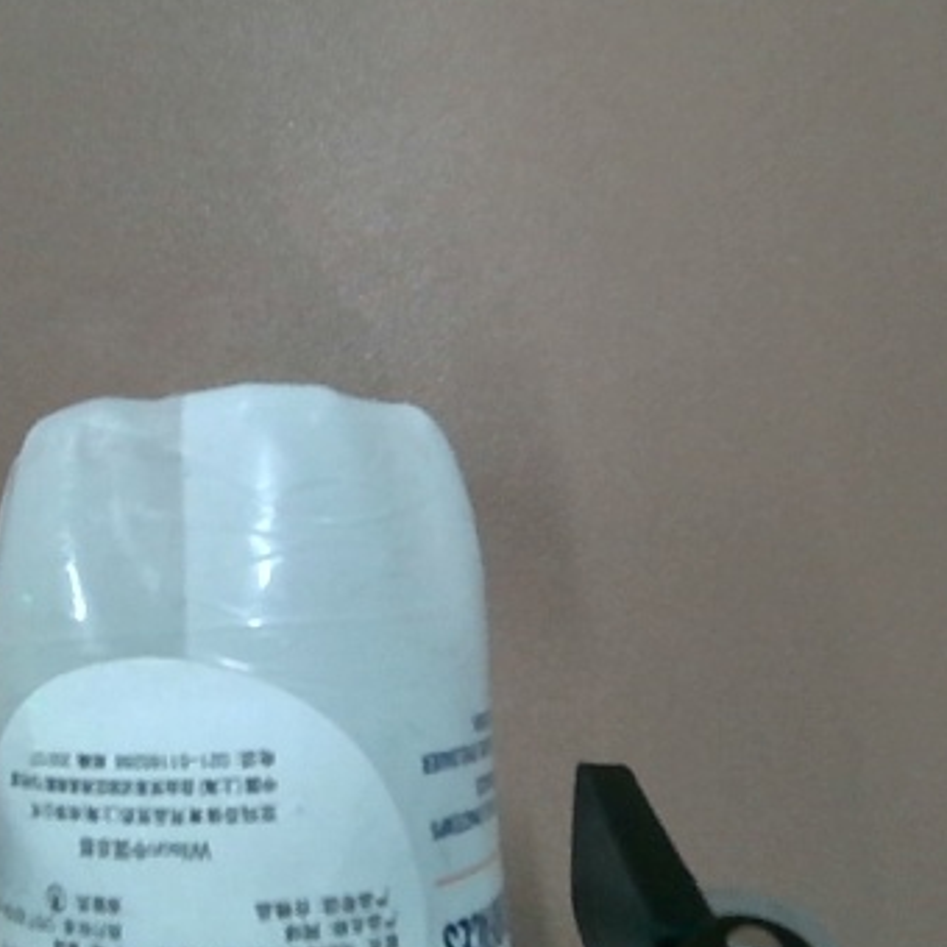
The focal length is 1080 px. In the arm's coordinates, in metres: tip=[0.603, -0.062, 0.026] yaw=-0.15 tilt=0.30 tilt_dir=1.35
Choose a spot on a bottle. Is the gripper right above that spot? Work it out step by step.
Bottle: pixel (238, 739)
Spot straight below the gripper: (255, 826)
Error right in the picture ≈ 0.000 m
Error up in the picture ≈ 0.016 m
Picture right, in the arm's axes = (cos(yaw), sin(yaw)) = (cos(-0.15), sin(-0.15)) = (0.989, -0.149)
Picture up, in the arm's axes = (-sin(yaw), cos(yaw)) = (0.149, 0.989)
Move = error right × picture right + error up × picture up = 0.000 × (0.989, -0.149) + 0.016 × (0.149, 0.989) = (0.002, 0.016) m
Goal = tip + move = (0.603, -0.062) + (0.002, 0.016) = (0.605, -0.046) m
Distance to move = √(0.002² + 0.016²) = 0.016 m
Lined up (within 0.02 m)? 0.016 < 0.02, so yes
